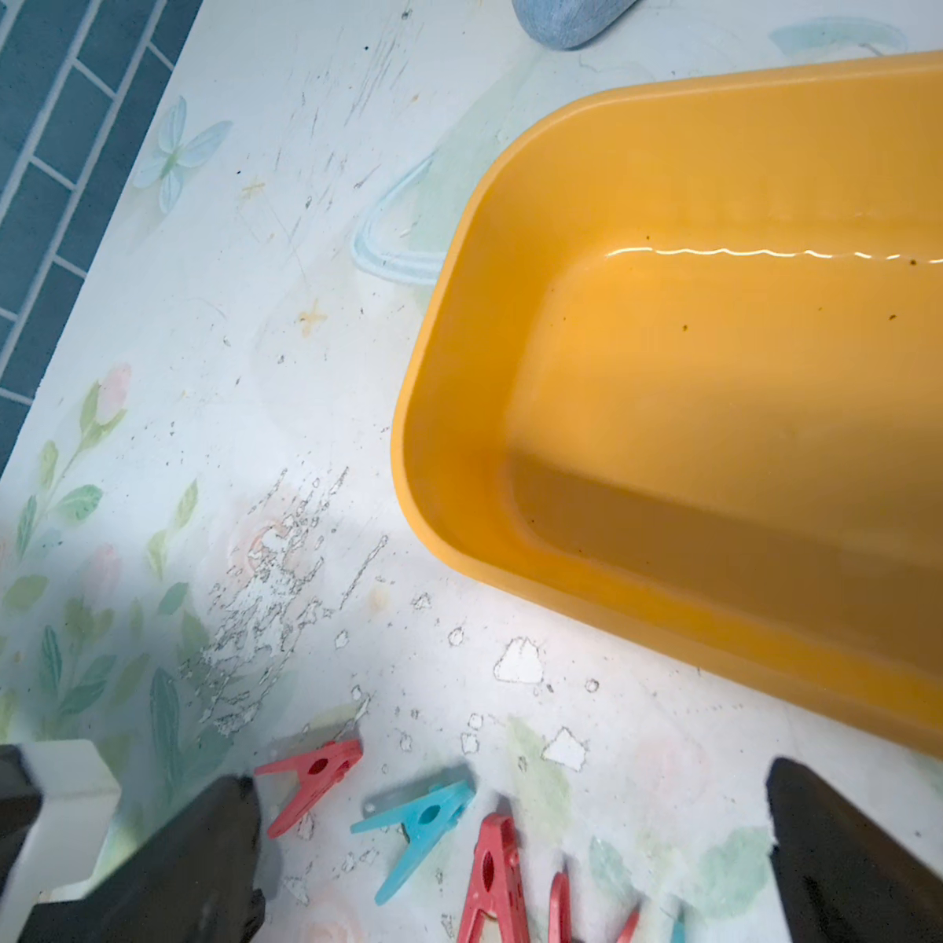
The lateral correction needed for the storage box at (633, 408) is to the right.
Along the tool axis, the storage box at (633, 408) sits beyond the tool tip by 15 cm.
